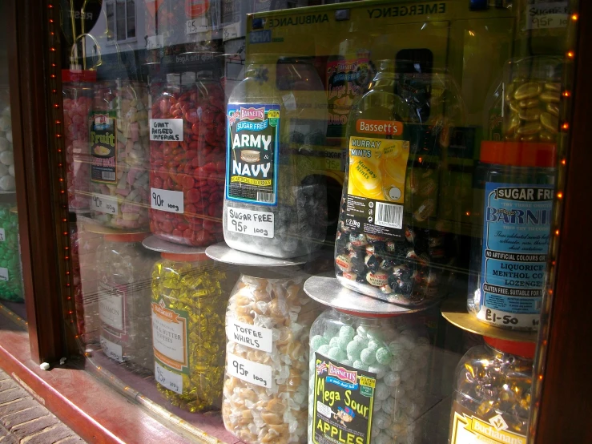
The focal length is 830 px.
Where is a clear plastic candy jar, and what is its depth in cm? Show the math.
Pixel: (390, 200)
Edge pixels: (383, 61), (397, 301)
Size in the image = sqrt((397 - 383)^2 + (301 - 61)^2) = 240 px
Physical size ≈ 31.0 cm
Depth = focal length * physical size / size in the image = 830 * 31.0 / 240 = 107.2 cm
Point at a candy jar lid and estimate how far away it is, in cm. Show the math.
Pixel: (518, 154)
Edge pixels: (481, 151), (555, 156)
Size in the image = sqrt((555 - 481)^2 + (156 - 151)^2) = 74 px
Physical size ≈ 8.6 cm
Depth = focal length * physical size / size in the image = 830 * 8.6 / 74 = 96.5 cm
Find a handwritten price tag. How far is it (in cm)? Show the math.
Pixel: (251, 222)
Edge pixels: (228, 217), (272, 227)
Size in the image = sqrt((272 - 228)^2 + (227 - 217)^2) = 45 px
Physical size ≈ 6.6 cm
Depth = focal length * physical size / size in the image = 830 * 6.6 / 45 = 121.7 cm
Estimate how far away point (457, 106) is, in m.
1.08
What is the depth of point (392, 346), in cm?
108.9
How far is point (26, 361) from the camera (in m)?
1.60
